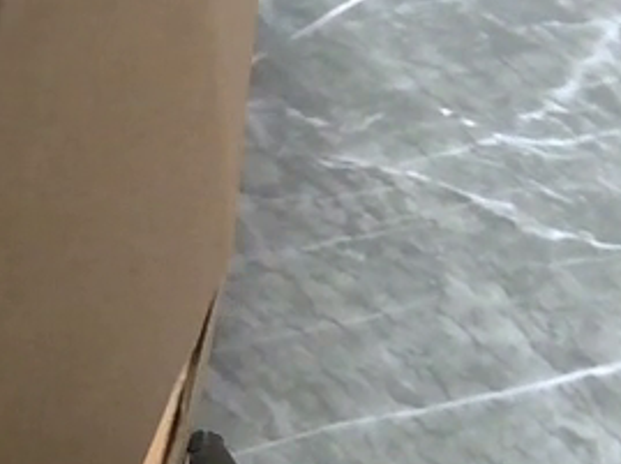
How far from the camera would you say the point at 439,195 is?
0.387 m

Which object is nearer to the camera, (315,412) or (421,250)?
(315,412)

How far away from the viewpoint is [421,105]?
40.8cm

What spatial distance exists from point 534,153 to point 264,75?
0.119 meters

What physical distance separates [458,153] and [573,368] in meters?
0.101

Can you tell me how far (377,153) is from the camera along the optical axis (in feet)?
1.288

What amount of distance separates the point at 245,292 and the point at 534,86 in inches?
6.39

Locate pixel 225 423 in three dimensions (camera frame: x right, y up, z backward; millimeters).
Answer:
(-31, -70, -327)

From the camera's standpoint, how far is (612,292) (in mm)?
376

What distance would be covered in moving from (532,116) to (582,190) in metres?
0.040

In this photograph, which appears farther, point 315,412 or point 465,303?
point 465,303

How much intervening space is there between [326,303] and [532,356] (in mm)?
80

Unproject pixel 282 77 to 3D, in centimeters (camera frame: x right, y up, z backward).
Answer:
(-1.3, 6.6, -40.5)

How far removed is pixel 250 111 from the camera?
394 millimetres

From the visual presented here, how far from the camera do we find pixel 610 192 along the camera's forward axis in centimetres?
39.9

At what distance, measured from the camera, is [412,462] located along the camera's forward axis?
33.0 cm

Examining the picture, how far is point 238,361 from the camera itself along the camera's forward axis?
1.113 ft

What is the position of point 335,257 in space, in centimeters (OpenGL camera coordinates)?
(0.9, -1.1, -36.6)

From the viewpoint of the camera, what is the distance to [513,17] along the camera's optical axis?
438 mm
